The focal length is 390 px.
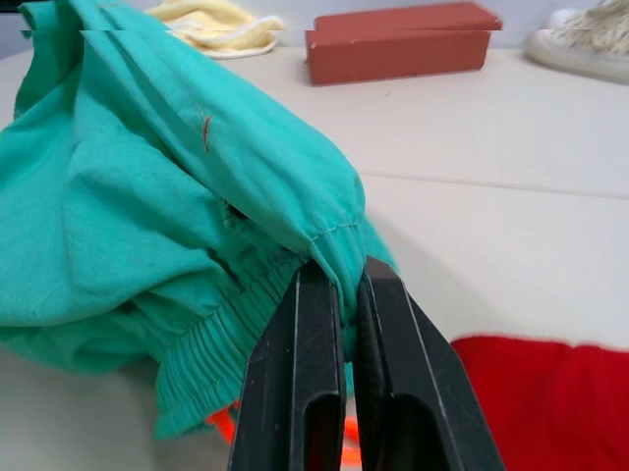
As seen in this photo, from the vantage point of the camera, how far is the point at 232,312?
0.117 meters

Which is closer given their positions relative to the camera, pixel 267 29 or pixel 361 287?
pixel 361 287

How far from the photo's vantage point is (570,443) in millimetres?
151

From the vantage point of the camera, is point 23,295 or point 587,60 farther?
point 587,60

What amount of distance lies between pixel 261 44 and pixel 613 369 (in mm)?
661

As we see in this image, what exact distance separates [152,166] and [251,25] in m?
0.638

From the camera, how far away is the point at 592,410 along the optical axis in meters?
0.157

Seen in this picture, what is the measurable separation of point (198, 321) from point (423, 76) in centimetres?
50.5

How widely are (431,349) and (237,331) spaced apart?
66 millimetres

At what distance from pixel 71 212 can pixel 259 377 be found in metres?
0.098

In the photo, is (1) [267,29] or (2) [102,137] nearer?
(2) [102,137]

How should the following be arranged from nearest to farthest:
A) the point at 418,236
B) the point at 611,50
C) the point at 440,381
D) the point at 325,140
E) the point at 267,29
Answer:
the point at 440,381 → the point at 325,140 → the point at 418,236 → the point at 611,50 → the point at 267,29

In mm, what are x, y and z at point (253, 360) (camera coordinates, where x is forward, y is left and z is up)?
(63, 10, -21)

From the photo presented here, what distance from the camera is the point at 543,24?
0.545m

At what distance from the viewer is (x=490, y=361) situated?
0.584 ft

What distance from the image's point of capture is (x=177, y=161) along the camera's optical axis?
0.123 meters

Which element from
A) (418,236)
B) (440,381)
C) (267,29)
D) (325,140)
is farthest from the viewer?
(267,29)

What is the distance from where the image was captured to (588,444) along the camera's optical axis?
0.150 metres

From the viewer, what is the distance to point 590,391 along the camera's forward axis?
0.534 ft

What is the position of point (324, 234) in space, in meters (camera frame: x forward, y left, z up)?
(0.080, -0.002, 0.000)

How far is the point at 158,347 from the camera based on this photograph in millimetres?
131

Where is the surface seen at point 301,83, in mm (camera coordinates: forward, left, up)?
(544, 17, 212)

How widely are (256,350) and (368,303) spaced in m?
0.023
